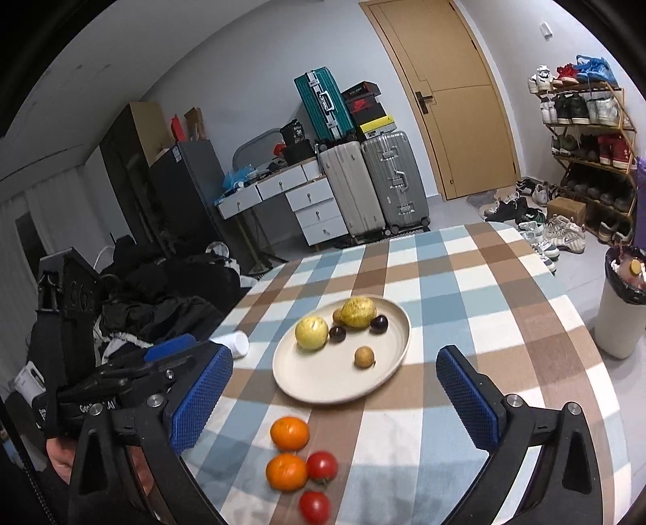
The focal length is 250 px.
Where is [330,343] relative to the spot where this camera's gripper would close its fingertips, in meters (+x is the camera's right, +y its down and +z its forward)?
(-0.008, 0.058, 0.234)

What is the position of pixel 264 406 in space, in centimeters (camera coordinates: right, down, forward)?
(-9.7, 17.4, 29.7)

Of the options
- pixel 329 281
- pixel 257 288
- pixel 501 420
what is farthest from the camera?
pixel 257 288

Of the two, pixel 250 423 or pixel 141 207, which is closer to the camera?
pixel 250 423

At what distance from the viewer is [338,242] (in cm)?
200.7

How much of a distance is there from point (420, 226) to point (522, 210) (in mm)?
790

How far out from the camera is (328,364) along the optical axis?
32.9cm

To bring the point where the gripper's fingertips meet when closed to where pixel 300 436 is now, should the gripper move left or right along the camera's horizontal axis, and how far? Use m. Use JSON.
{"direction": "left", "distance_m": 0.036}

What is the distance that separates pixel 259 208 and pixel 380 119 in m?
1.40

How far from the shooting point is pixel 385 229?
6.085ft

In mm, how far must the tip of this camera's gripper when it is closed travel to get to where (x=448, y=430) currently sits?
163

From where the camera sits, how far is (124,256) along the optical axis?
628mm

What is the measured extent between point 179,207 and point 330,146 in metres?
1.47

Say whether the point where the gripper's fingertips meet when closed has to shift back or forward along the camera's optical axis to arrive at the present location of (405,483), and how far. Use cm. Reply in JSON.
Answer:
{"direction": "forward", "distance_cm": 2.9}

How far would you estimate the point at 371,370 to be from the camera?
0.952 ft

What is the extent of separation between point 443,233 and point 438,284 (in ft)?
0.70

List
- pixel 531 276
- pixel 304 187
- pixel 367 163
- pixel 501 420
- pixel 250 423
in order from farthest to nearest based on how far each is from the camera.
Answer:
pixel 304 187, pixel 367 163, pixel 531 276, pixel 250 423, pixel 501 420

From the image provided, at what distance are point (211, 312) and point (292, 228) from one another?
1.75 meters

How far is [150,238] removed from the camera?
222.8cm

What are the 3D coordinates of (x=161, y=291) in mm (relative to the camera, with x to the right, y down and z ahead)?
(-594, 40, 695)

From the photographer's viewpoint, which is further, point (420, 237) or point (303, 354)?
point (420, 237)

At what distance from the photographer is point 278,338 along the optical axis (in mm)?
431

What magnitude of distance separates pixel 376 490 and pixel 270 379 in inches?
9.02

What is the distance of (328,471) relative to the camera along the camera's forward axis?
175mm

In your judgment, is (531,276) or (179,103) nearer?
(531,276)

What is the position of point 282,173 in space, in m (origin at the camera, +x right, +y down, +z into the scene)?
(-0.405, -0.807, 1.736)

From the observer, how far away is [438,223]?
175.5 cm
